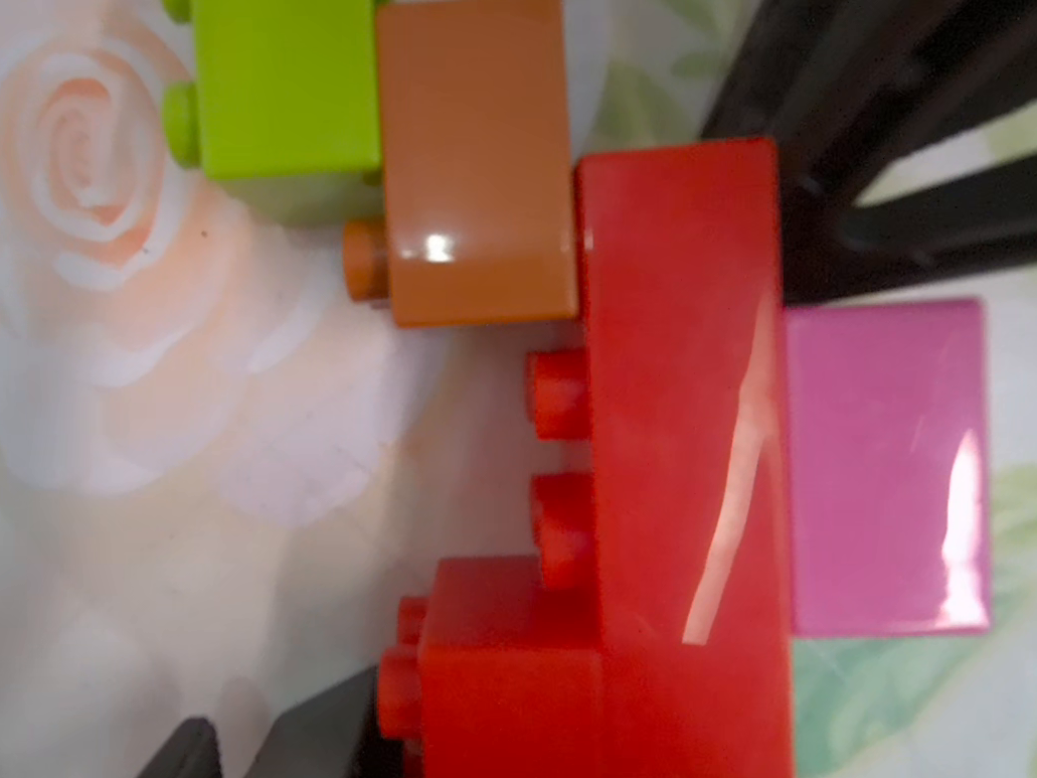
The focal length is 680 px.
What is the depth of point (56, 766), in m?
0.114
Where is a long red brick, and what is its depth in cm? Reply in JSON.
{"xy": [689, 469], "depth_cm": 7.1}
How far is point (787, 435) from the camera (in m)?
0.071
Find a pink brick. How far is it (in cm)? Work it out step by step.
Pixel: (887, 464)
Endpoints: (791, 471), (987, 466)
Size in the image = sqrt((987 - 791)^2 + (471 - 466)^2) = 196 px
Actual size: about 2.0 cm
Distance from the camera = focal length * actual size / size in the image = 680 * 2.0 / 196 = 6.9 cm
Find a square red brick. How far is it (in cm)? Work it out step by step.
Pixel: (510, 754)
Endpoints: (423, 755), (600, 751)
Size in the image = sqrt((600 - 423)^2 + (755 - 751)^2) = 177 px
Actual size: about 1.9 cm
Distance from the camera = focal length * actual size / size in the image = 680 * 1.9 / 177 = 7.3 cm
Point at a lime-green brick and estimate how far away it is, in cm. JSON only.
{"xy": [279, 19], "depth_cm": 7.8}
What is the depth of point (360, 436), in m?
0.107
